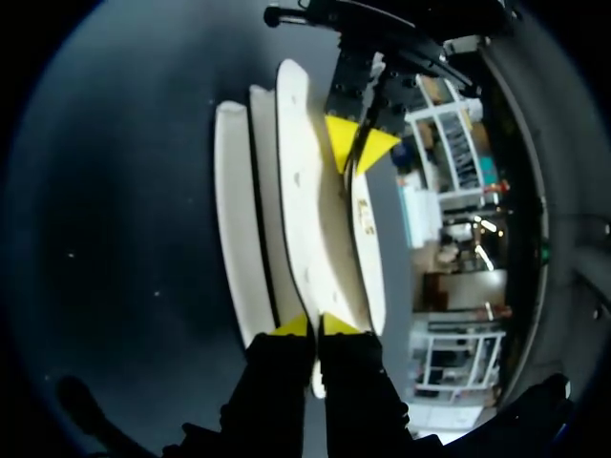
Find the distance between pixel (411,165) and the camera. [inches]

around 100.3 inches

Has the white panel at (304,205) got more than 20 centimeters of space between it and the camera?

no

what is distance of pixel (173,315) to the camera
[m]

around 0.087 meters

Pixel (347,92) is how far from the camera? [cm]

around 9.6 centimeters

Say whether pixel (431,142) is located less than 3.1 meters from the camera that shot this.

yes

